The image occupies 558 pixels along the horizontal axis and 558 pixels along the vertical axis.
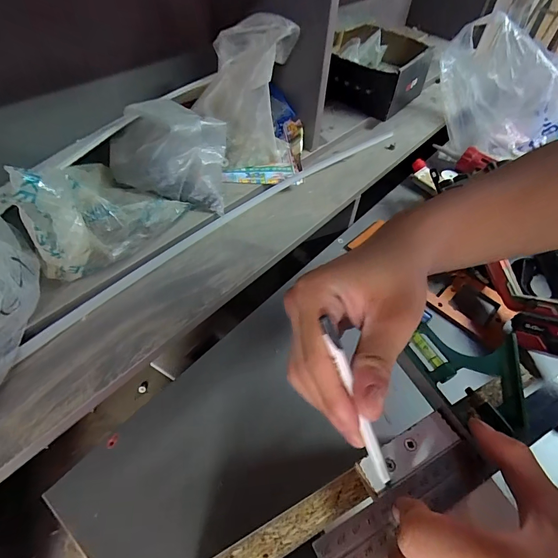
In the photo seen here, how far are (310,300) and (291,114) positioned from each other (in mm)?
522

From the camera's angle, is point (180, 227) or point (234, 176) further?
point (234, 176)

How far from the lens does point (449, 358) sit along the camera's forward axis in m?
0.259

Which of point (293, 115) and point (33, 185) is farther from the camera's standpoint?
point (293, 115)

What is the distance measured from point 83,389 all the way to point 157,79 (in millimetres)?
501

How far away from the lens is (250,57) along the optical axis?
1.659ft

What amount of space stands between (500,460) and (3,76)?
0.719 metres

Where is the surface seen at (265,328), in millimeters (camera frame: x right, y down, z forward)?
(-20, 76, 537)

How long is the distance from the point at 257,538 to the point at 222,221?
0.416m

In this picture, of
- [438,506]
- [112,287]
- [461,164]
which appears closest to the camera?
[438,506]

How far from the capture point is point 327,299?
0.196 metres

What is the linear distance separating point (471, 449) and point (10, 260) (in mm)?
410

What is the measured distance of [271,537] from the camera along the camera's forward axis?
19.9 cm

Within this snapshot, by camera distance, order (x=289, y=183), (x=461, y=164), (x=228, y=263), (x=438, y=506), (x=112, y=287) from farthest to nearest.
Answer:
1. (x=461, y=164)
2. (x=289, y=183)
3. (x=228, y=263)
4. (x=112, y=287)
5. (x=438, y=506)

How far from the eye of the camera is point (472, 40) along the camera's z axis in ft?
2.332

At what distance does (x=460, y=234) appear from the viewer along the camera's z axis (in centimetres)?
23.9

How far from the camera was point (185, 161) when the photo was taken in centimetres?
48.6

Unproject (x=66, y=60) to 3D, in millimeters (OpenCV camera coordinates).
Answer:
(-292, -301, 505)

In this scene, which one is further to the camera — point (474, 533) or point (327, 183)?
point (327, 183)

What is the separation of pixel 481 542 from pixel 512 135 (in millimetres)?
859

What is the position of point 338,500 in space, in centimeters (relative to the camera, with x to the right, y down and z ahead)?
(3.7, 13.9, 21.2)

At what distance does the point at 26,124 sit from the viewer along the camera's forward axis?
0.513m

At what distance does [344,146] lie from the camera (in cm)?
71.9
